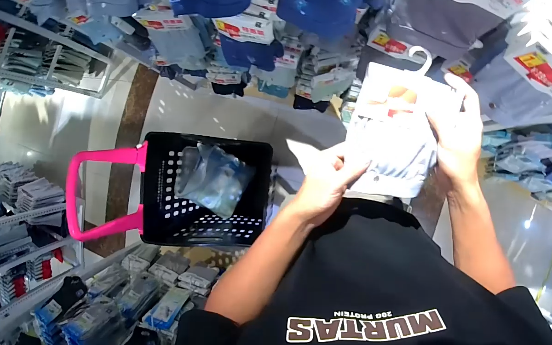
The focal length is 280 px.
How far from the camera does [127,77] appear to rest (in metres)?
1.851

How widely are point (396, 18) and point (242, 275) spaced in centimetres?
39.0

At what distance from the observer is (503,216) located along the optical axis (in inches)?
54.36

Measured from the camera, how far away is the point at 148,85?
176.5 cm

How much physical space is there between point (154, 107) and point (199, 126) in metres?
0.402

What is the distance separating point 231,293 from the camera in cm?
37.9

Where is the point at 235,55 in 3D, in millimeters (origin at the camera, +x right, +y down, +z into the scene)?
(-99, -251, 573)

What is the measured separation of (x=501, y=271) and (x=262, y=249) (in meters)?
0.350

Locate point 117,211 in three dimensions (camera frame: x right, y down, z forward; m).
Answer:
(-1.191, 0.218, 1.835)

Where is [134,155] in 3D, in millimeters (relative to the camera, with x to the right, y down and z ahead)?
(-515, -79, 924)

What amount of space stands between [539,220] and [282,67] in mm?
2127

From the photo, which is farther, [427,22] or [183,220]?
[183,220]

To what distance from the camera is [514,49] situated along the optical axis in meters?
0.221

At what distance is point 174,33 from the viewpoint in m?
0.542

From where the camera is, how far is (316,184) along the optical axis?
1.193ft

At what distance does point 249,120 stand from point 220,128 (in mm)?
190

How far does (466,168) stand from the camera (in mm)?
278

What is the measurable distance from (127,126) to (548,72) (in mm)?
2132

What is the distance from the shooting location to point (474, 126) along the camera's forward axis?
0.281 m
